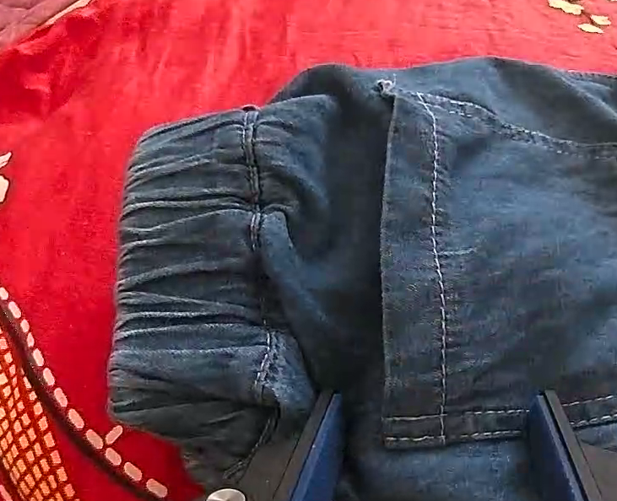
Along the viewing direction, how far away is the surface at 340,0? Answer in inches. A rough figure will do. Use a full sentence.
The depth of the surface at 340,0 is 12 in.
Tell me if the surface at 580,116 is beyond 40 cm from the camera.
No
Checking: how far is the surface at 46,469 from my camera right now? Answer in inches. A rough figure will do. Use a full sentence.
The distance from the camera to the surface at 46,469 is 5 in.
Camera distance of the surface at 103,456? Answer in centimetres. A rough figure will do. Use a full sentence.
The surface at 103,456 has a depth from the camera of 14 cm.
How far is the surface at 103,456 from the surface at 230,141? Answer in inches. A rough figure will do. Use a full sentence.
As the crow flies, the surface at 103,456 to the surface at 230,141 is 4 in.
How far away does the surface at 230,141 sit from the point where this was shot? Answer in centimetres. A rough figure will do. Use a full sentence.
From the viewpoint of this photo, the surface at 230,141 is 13 cm away.
